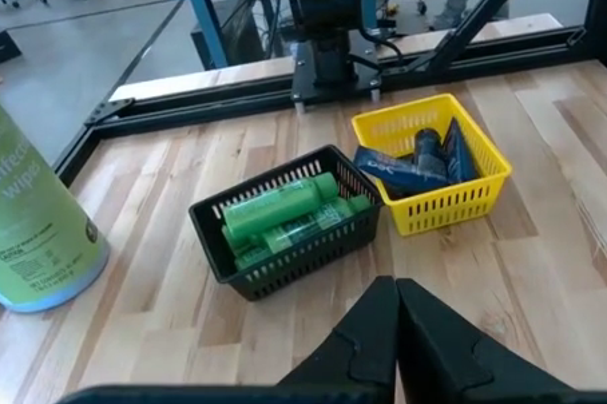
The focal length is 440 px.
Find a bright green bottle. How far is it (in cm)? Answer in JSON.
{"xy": [284, 204], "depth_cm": 36.2}
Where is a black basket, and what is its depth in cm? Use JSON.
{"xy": [310, 253], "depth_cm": 37.0}
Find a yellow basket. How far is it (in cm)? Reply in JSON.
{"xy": [388, 126], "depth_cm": 47.9}
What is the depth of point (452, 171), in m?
0.426
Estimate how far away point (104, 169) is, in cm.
58.7
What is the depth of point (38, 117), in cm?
288.6
